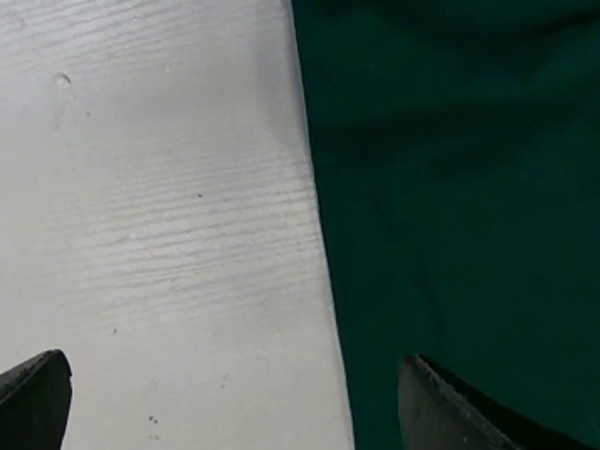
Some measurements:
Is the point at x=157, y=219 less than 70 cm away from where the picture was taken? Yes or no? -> Yes.
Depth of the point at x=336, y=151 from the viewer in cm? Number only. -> 27
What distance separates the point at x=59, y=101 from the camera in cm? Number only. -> 26
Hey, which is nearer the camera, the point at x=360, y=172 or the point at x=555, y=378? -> point at x=360, y=172
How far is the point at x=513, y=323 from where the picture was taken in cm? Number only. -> 31
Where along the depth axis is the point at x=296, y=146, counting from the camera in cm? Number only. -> 28
